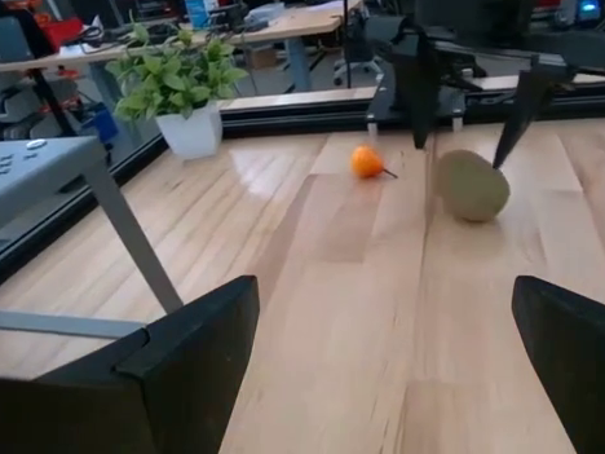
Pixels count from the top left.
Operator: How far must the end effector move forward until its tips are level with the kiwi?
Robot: 25.4 cm
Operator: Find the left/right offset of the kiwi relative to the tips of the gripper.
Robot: 9.1 cm to the right
